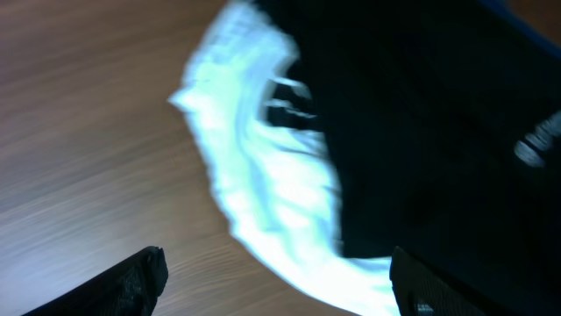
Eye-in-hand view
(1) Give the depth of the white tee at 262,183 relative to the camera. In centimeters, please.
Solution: Its depth is about 27.4 cm.
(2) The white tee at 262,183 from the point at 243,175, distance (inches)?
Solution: It comes to 0.8 in.
